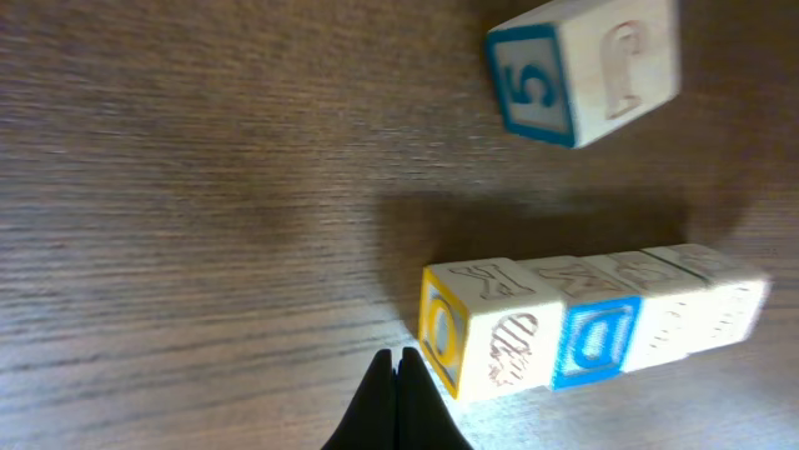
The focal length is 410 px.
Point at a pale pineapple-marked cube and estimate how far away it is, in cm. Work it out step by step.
Position in the image: (739, 283)
Edge pixels: (697, 245), (741, 340)
Span in the image = √((741 − 697)² + (340 − 245)²) = 105 px
Actual span ≈ 3.8 cm
Distance = focal length × actual span ÷ span in the image = 410 × 3.8 ÷ 105 = 14.8 cm
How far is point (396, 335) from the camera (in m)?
0.134
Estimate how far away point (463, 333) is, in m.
0.106
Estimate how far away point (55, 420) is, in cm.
10.6
